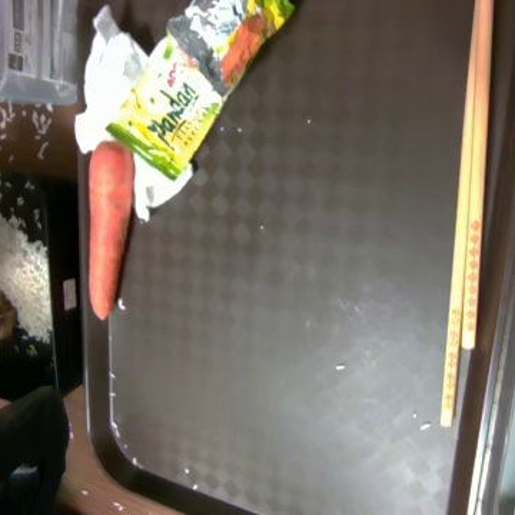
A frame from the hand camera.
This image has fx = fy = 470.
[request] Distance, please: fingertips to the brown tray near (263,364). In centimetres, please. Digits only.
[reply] 23.0
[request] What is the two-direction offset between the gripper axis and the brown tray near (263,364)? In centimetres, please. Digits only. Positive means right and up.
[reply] (-3.2, -12.9)
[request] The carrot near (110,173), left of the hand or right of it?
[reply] left
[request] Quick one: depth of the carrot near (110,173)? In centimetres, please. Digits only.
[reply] 31.5
